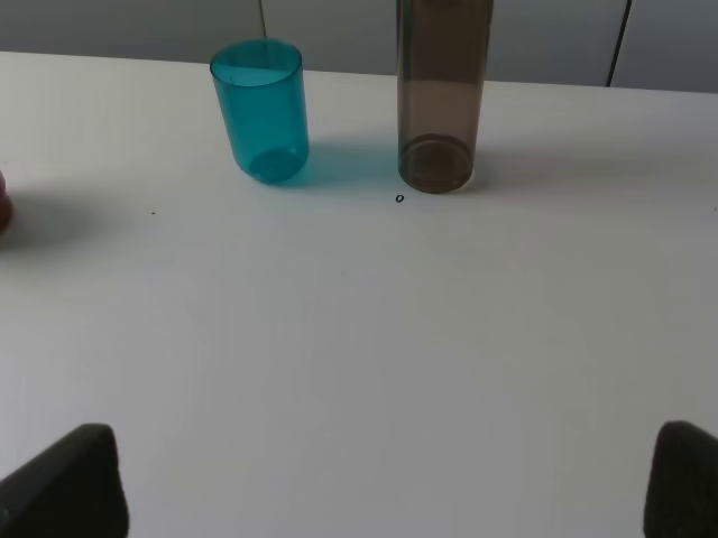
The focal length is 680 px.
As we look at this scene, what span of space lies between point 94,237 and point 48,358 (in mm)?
113

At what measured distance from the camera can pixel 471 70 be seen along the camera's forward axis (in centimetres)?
48.3

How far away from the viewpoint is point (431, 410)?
0.43 meters

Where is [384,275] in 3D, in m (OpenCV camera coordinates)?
(0.017, 0.004, 0.507)

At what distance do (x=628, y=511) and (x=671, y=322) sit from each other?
14.9cm

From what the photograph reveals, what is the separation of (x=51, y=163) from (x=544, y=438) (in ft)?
1.51

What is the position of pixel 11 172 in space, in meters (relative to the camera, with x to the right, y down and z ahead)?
(-0.297, -0.084, 0.586)

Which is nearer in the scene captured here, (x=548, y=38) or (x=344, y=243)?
(x=344, y=243)

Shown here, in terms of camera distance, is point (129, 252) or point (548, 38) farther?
point (548, 38)

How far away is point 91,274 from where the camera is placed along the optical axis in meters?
0.51

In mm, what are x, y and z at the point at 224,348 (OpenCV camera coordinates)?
(-93, 53, 466)

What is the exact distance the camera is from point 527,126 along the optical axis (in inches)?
24.52

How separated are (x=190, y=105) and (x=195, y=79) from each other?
0.04 meters

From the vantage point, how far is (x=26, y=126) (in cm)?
62.5

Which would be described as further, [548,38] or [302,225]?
[548,38]

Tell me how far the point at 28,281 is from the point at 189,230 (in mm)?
121

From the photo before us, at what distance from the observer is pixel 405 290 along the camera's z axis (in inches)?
19.52

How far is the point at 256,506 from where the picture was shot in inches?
15.26

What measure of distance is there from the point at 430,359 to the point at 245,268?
0.16m

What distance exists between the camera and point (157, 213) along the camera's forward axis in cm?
55.6

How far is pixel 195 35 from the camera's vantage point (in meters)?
0.84
